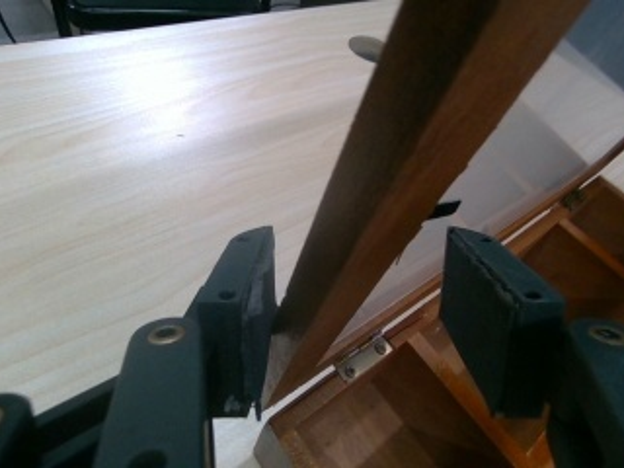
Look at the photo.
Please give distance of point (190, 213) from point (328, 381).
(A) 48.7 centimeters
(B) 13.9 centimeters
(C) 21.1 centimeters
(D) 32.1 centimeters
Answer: B
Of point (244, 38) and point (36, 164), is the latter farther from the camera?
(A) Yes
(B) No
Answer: B
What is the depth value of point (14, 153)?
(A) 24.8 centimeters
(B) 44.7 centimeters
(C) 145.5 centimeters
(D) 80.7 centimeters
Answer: A
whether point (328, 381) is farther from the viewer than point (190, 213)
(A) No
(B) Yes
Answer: A
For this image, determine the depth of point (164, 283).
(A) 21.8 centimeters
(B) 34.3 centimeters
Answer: A
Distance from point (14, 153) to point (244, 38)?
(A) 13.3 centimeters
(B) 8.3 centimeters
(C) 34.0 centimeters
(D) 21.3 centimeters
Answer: D
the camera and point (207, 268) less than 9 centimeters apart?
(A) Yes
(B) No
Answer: B
